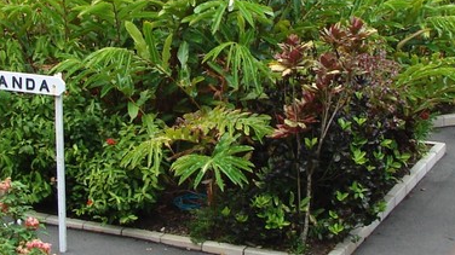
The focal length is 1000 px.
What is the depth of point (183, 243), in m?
9.109
